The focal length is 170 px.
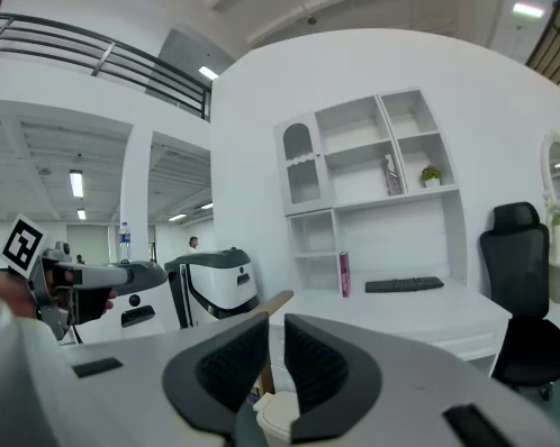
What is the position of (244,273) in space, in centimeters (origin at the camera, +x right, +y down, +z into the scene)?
(-29.0, 40.9, 132.7)

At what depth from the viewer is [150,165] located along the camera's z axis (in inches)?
86.60

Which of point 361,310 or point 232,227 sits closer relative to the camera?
point 361,310

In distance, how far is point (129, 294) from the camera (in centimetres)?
56.6

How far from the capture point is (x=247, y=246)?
1.68 meters

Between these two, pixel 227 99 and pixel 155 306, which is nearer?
pixel 155 306

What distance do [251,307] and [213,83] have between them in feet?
10.80

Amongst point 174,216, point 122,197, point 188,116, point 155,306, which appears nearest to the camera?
point 155,306

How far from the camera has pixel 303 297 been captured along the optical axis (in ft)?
3.23

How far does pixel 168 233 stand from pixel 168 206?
121.2cm

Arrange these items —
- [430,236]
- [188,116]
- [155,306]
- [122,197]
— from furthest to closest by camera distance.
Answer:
[188,116]
[122,197]
[430,236]
[155,306]

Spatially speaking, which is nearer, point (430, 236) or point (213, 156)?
point (430, 236)

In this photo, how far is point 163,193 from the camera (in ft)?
13.12

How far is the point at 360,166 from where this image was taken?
111.3cm

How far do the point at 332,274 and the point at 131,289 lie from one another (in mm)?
1241

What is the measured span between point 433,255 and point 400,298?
17.76 inches

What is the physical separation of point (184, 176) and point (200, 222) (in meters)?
2.36

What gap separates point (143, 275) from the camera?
66.1 centimetres

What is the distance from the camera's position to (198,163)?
9.428 ft

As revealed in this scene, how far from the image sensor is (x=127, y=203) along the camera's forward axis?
1.21 meters

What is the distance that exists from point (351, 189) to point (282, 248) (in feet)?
2.43

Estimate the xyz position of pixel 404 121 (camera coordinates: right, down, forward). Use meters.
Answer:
(0.891, -0.735, 0.954)

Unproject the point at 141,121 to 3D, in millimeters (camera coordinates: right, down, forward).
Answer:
(-1450, -1086, 1316)
